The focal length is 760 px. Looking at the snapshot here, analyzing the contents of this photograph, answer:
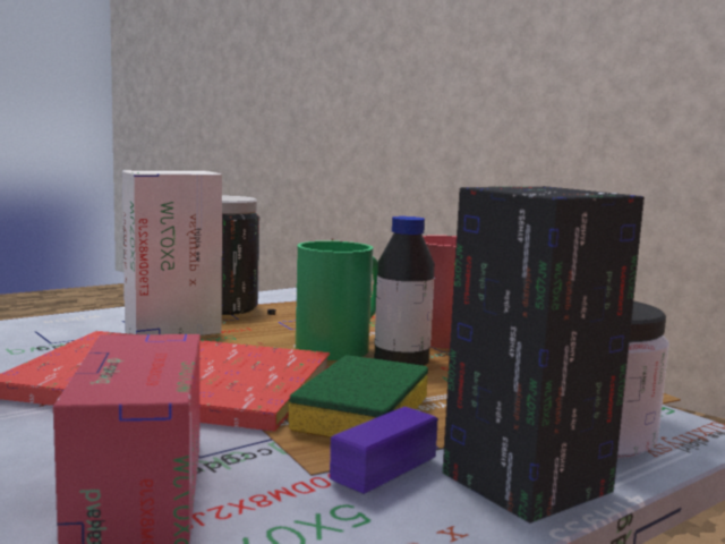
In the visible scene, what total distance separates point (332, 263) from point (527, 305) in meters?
0.303

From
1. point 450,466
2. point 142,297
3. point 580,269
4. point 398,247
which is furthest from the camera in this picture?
point 142,297

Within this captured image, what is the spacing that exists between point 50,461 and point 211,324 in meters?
0.309

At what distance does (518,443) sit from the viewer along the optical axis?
1.386ft

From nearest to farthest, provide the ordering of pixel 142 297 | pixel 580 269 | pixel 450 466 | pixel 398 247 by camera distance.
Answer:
pixel 580 269
pixel 450 466
pixel 398 247
pixel 142 297

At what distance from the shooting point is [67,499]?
14.59 inches

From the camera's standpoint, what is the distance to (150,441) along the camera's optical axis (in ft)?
1.221

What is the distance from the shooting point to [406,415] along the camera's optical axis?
492mm

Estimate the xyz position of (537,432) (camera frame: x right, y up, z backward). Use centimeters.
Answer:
(9.4, -8.6, -41.0)

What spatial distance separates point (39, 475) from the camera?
456 mm

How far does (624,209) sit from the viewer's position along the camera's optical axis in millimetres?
422

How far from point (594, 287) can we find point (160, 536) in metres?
0.262

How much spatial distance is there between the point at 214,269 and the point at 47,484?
347mm

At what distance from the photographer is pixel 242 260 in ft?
2.793

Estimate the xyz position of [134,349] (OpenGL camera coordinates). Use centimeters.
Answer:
(-13.7, -4.6, -45.7)

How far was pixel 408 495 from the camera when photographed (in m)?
0.448

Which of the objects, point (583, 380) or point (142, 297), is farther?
point (142, 297)

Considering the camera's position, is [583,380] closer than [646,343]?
Yes

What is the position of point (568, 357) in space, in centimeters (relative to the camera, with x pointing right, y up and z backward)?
(11.2, -4.6, -41.5)

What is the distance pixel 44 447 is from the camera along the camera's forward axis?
49.6 centimetres

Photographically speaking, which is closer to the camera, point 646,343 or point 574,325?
point 574,325

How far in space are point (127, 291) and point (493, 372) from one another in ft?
1.452

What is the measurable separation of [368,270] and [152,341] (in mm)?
276
